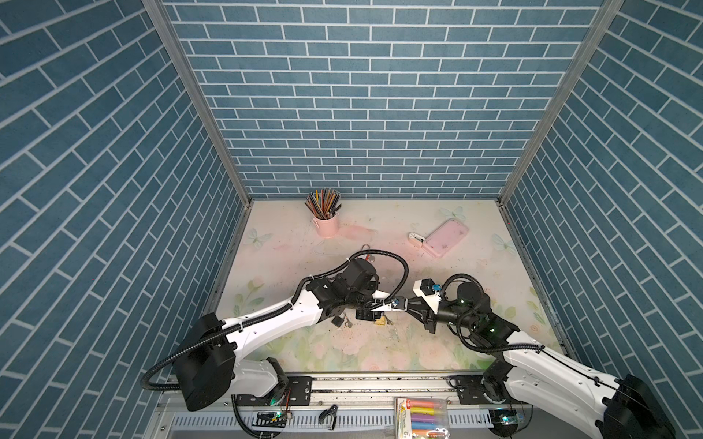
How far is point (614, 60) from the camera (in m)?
0.725
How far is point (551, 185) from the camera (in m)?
0.957
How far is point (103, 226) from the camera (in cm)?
57.8
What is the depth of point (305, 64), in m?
0.828
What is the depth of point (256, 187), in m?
1.220
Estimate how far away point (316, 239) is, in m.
1.096
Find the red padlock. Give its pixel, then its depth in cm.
(369, 257), 103.8 cm
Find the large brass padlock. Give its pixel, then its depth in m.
(383, 320), 0.885 m
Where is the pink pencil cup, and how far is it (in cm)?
(326, 228), 104.3 cm
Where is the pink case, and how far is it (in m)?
(443, 240), 1.082 m
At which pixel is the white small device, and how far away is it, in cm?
(412, 235), 108.0 cm
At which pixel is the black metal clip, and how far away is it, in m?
(331, 411), 0.710 m
